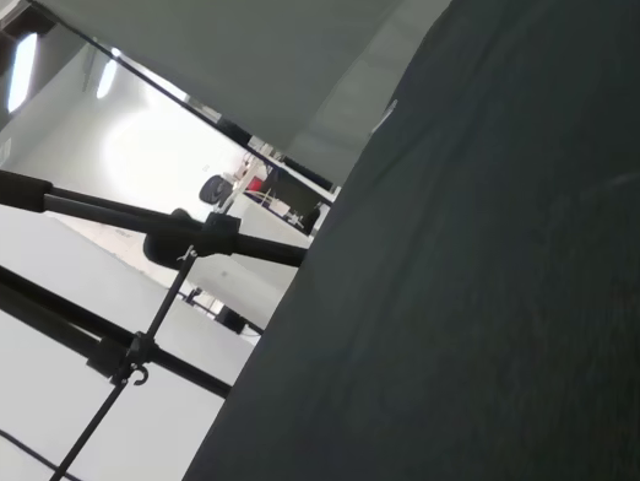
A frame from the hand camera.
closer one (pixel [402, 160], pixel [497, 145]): pixel [497, 145]
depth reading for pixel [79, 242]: 206.3 cm
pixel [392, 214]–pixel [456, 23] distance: 29.6 cm
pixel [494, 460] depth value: 17.6 cm
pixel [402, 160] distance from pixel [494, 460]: 34.1 cm
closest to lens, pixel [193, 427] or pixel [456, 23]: pixel [456, 23]
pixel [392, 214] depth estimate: 42.7 cm
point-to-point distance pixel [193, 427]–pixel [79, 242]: 61.5 cm
